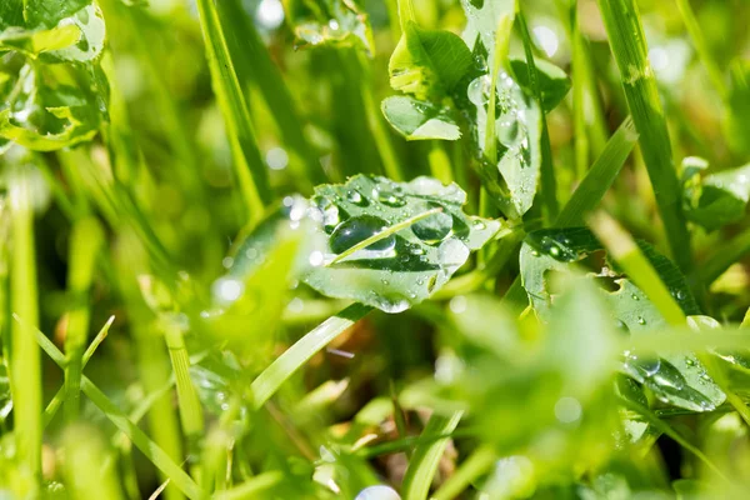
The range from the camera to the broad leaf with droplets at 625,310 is 3.6 in.
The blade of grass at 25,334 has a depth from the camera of 3.4 in.
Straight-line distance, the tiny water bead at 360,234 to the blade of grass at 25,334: 1.1 in.
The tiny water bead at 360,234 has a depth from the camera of 3.8 in.
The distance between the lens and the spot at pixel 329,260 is 3.8 in.
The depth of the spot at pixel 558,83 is 4.0 in.
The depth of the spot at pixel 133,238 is 4.3 in.
